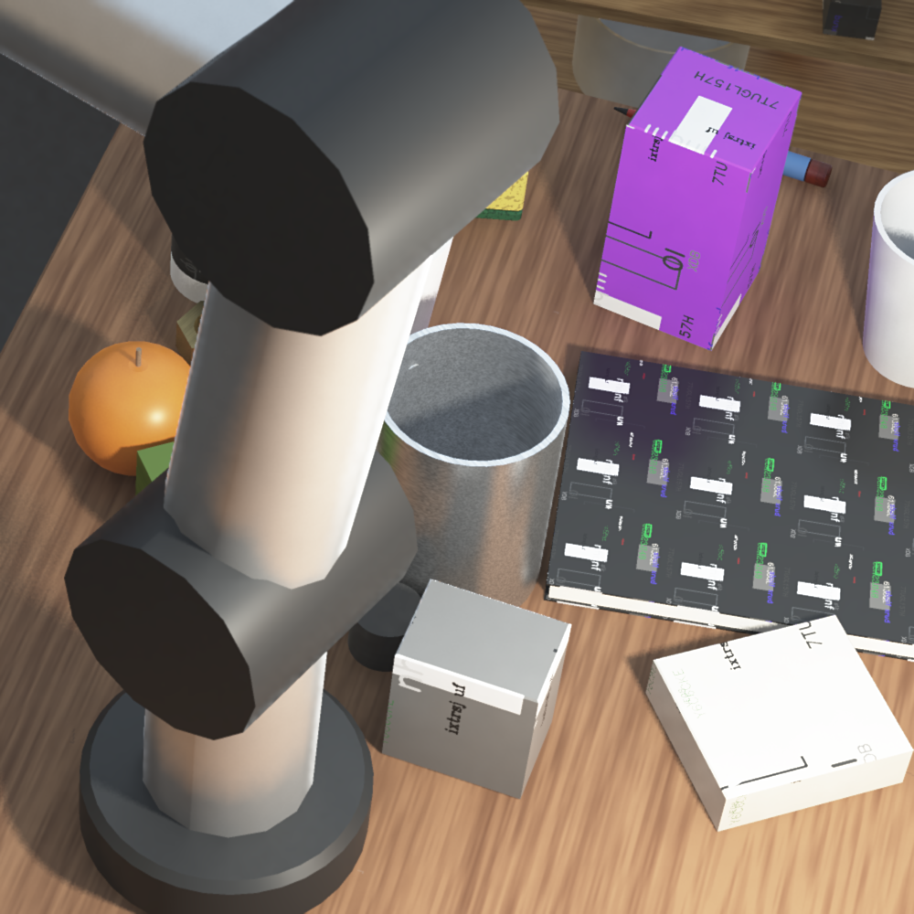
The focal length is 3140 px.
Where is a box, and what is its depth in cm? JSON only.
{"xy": [778, 722], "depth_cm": 135.1}
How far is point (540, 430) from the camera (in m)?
1.393
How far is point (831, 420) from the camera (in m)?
1.494
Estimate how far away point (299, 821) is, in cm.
127.9
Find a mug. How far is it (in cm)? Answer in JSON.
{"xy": [476, 419], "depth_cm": 141.7}
